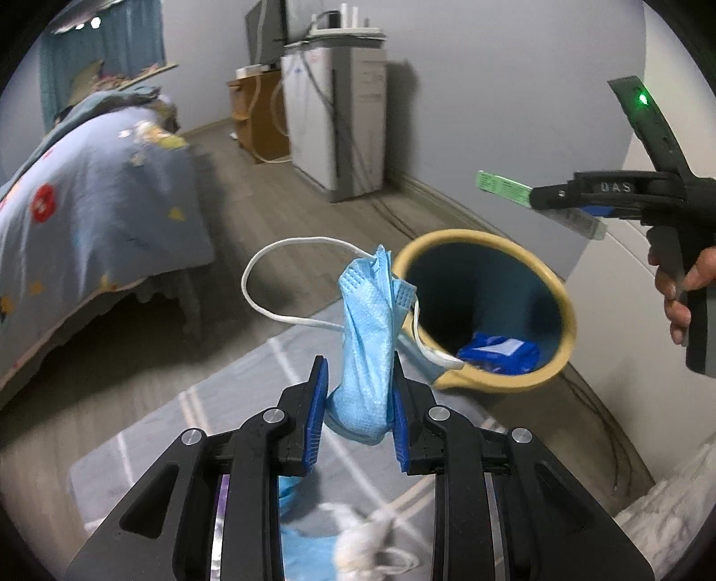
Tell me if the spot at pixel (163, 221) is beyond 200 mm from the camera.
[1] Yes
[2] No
1
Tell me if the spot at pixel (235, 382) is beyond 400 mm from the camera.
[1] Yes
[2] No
2
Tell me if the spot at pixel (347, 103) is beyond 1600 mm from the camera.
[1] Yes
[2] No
2
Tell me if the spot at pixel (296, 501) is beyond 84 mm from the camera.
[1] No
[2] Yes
2
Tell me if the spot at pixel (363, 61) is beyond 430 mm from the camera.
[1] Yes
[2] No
1
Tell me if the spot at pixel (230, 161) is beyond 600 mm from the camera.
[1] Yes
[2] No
1
